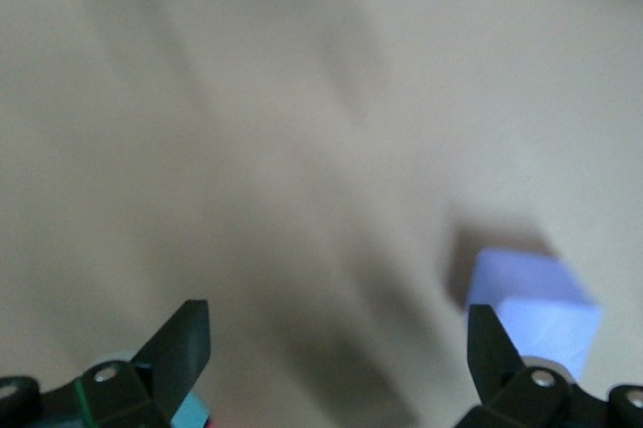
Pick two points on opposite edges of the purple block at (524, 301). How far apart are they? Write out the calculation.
True span ≈ 7.9 cm
Edge pixels: (473, 280), (595, 331)
Span in the image = √((595 - 473)² + (331 - 280)²) = 132 px
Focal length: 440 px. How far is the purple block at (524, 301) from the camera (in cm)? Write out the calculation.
Depth = focal length × true span / span in the image = 440 × 7.9 / 132 = 26.3 cm
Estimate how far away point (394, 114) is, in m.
0.28
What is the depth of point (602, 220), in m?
0.30
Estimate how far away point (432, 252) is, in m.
0.31
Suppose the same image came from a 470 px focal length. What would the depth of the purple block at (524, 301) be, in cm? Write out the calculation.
Depth = focal length × true span / span in the image = 470 × 7.9 / 132 = 28.1 cm
